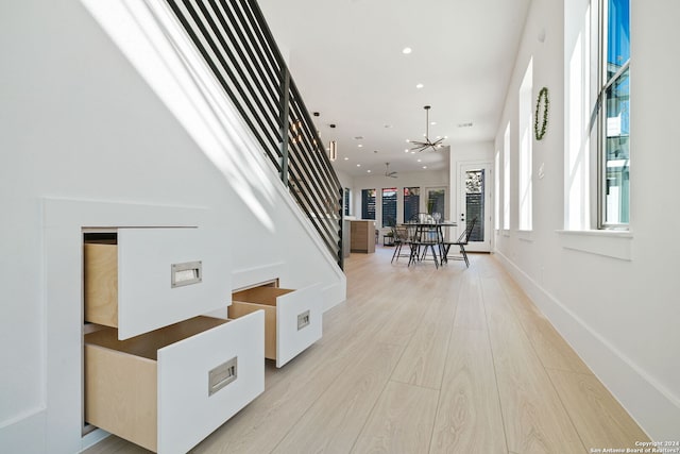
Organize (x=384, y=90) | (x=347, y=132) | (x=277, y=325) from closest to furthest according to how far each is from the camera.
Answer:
(x=277, y=325), (x=384, y=90), (x=347, y=132)

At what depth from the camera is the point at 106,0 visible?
99 centimetres

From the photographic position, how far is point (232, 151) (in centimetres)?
153

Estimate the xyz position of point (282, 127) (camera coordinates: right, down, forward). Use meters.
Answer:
(-0.40, -0.69, 2.08)

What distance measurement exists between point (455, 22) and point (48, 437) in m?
4.42

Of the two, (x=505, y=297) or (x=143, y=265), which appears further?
(x=505, y=297)

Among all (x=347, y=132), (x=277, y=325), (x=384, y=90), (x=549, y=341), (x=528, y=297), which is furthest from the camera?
(x=347, y=132)

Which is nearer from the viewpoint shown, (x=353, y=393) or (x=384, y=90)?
(x=353, y=393)

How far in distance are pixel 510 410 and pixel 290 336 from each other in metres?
0.93

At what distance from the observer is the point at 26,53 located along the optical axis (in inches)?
31.1

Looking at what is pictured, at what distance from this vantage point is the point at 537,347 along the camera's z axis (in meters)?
1.71

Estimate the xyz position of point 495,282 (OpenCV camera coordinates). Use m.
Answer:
(1.96, 0.70, 3.78)

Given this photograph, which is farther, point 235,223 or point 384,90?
point 384,90

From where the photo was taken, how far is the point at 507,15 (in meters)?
3.32

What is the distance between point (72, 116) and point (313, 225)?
5.77ft

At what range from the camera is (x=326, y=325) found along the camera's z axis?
2037mm

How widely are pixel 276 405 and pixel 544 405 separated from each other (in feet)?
3.31

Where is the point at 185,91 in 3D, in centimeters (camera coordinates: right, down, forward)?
(-65, -57, 126)

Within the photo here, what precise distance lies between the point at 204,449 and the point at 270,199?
125 centimetres

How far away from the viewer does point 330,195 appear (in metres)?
2.97

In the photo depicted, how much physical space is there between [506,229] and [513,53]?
2.73 meters

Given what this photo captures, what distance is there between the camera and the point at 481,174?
8.26m

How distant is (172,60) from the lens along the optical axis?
120 cm
